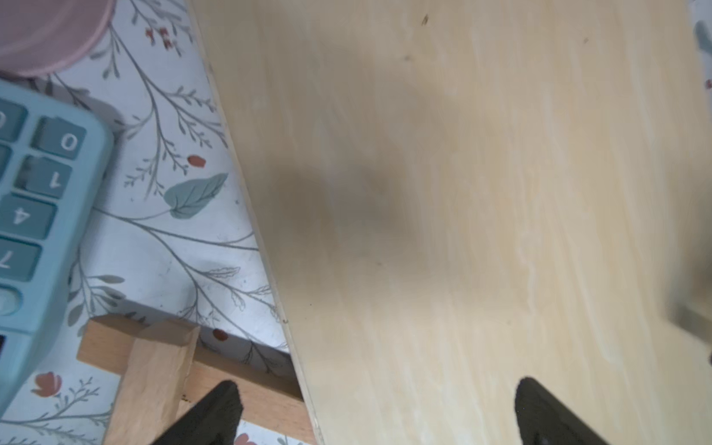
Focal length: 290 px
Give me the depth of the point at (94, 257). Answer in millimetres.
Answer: Estimated at 153 mm.
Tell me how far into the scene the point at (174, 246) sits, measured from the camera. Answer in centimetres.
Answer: 15.8 cm from the camera.
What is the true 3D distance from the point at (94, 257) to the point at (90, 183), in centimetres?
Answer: Roughly 3.7 cm.
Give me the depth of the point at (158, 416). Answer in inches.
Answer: 4.8 in, roughly.
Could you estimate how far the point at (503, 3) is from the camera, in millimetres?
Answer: Around 155 mm.
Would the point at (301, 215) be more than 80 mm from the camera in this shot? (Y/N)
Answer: Y
